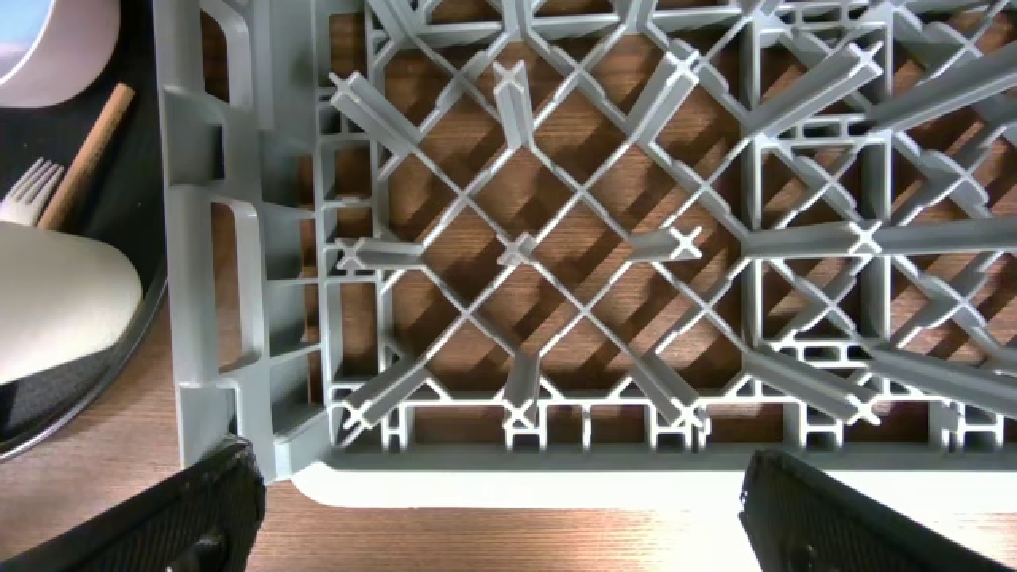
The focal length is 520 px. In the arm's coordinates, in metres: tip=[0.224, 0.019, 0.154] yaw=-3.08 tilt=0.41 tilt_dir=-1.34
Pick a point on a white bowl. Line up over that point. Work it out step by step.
White bowl: at (58, 32)
Spot straight below the gripper: (524, 376)
Gap right in the image ≈ -0.208 m
Gap up in the image ≈ 0.143 m
Image right, in the arm's axes = (cos(yaw), sin(yaw)) = (cos(-3.08), sin(-3.08)) = (-0.998, -0.062)
Image up, in the arm's axes = (-sin(yaw), cos(yaw)) = (0.062, -0.998)
Move = gap right × image right + gap up × image up = -0.208 × (-0.998, -0.062) + 0.143 × (0.062, -0.998) = (0.216, -0.130) m
New position = tip + move = (0.224, 0.019) + (0.216, -0.130) = (0.440, -0.111) m
Distance to move = √(0.216² + (-0.130)²) = 0.252 m
Lined up to begin with (within 0.02 m)? 0.252 ≥ 0.02, so no
